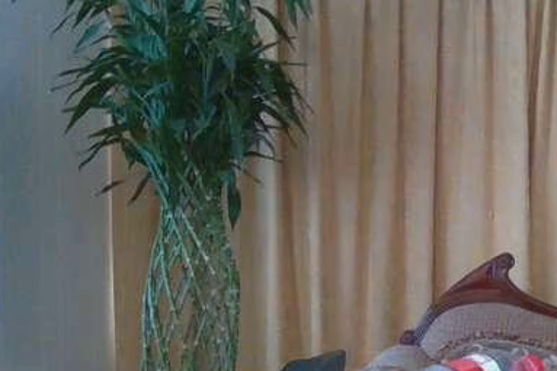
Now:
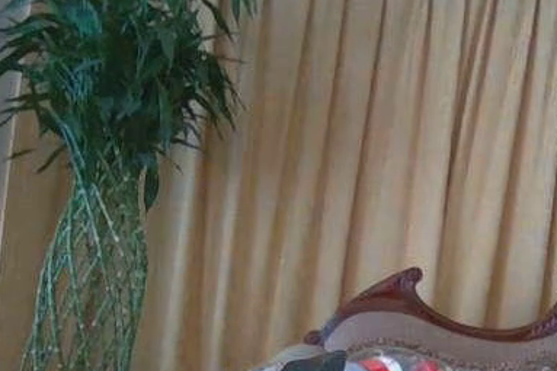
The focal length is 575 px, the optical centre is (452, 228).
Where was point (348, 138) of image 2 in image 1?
[421, 129]
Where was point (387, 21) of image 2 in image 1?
[445, 1]
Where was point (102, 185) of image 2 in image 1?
[187, 207]
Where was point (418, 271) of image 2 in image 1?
[509, 257]
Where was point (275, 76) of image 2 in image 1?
[341, 77]
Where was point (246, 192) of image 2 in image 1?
[327, 198]
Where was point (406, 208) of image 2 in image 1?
[489, 194]
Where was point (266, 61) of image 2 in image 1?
[330, 64]
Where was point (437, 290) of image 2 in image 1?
[532, 275]
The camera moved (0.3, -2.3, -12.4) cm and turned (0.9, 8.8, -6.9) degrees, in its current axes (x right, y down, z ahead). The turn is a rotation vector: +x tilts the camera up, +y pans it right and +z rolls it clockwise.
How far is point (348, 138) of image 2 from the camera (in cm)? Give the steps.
Match in image 1: (421, 129)
Lens distortion: small
Corrected for the turn = (421, 129) rotated by (-0.9, -8.8, 6.9) degrees = (343, 128)
Disparity in y = 128 − 138 = -10 px
Pixels from centre = 128 − 228 = -100 px
Depth = (focal length × move down − pixels from centre × move ahead) / disparity = (575 × (-2.3) − (-100) × (-12.4)) / (-10) = (-1322.5 − 1240) / (-10) = -2562.5 / (-10) = 256.2 cm
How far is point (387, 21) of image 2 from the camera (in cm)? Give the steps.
Match in image 1: (445, 1)
Lens distortion: small
Corrected for the turn = (445, 1) rotated by (-0.9, -8.8, 6.9) degrees = (383, 5)
Disparity in y = 5 − 21 = -16 px
Pixels from centre = 5 − 228 = -223 px
Depth = (focal length × move down − pixels from centre × move ahead) / disparity = (575 × (-2.3) − (-223) × (-12.4)) / (-16) = (-1322.5 − 2765.2) / (-16) = -4087.7 / (-16) = 255.5 cm
